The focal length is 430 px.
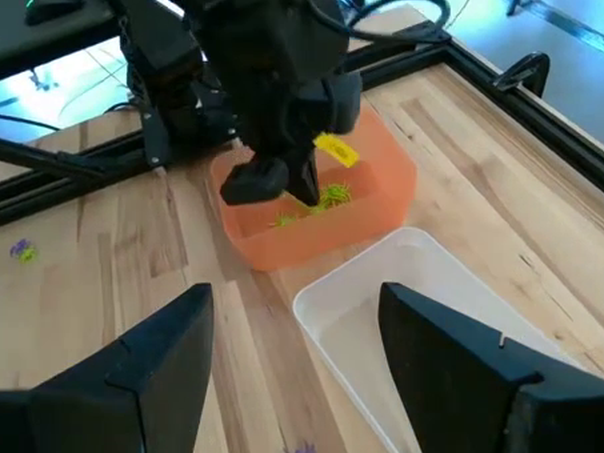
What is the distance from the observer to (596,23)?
206.3cm

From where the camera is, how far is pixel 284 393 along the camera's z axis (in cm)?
35.9

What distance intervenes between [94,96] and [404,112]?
2258 mm

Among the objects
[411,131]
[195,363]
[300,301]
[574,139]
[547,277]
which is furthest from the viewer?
[411,131]

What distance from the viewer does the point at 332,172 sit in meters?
0.510

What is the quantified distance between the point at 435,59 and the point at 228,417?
524 millimetres

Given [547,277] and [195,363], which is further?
[547,277]

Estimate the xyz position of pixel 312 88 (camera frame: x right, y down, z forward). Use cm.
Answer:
(0.8, -11.6, 36.4)

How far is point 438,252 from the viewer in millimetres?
365

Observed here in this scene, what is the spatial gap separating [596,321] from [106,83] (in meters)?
2.602

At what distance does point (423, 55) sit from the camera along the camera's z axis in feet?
1.984

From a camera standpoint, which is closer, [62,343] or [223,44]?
[223,44]

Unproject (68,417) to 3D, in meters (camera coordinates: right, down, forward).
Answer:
(-0.022, 0.018, 0.039)

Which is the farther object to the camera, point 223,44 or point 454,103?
point 454,103

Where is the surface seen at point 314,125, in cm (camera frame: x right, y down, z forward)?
(1.0, -8.8, 38.0)

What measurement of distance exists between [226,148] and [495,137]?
325 mm

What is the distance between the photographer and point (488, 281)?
1.309 ft

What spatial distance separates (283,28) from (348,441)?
29.8 centimetres

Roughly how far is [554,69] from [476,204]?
1.812 m

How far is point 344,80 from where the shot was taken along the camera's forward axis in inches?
14.36

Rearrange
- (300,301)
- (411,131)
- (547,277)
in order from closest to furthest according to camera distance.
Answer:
(300,301) → (547,277) → (411,131)

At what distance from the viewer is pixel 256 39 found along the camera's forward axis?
0.285 m

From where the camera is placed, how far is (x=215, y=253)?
1.518 feet
